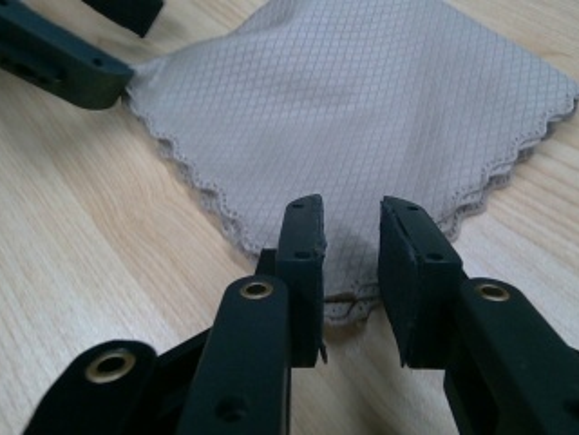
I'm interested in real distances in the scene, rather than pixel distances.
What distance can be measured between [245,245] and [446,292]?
56mm

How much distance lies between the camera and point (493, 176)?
12.0 centimetres

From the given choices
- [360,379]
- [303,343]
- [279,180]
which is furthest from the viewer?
[279,180]

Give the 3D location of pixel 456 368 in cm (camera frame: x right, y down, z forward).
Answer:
(3.0, 2.7, 6.8)

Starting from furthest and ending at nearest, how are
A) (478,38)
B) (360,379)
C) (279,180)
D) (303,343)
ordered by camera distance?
1. (478,38)
2. (279,180)
3. (360,379)
4. (303,343)

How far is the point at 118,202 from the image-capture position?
136 mm

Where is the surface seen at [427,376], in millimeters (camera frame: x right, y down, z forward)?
(35, 40, 96)

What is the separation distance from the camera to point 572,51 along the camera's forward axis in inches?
5.90

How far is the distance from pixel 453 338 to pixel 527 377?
22 millimetres

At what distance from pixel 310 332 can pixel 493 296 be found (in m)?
0.033

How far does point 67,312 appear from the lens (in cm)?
11.7

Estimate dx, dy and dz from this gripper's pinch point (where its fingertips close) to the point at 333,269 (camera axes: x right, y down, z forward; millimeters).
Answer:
(-6, 6, -13)

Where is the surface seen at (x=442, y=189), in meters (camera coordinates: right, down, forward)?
(0.044, -0.008, 0.109)

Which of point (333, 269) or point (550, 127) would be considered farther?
point (550, 127)

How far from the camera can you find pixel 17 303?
0.394ft

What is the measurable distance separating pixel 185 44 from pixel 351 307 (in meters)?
0.142

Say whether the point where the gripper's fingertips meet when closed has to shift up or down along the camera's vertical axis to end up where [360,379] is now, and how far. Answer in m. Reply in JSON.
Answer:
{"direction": "down", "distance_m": 0.034}

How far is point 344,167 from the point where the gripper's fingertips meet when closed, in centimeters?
2.2

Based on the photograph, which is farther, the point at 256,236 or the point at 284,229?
the point at 256,236

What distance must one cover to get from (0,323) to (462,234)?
0.136m

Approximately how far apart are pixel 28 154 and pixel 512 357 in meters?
0.167

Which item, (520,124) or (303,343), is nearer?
(303,343)

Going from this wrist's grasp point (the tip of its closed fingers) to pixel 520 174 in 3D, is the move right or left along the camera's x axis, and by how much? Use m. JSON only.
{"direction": "right", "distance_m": 0.058}

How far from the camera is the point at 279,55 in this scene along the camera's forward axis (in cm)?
15.1

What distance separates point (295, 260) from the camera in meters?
0.071

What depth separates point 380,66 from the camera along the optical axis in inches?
5.69

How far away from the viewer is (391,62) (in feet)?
0.475
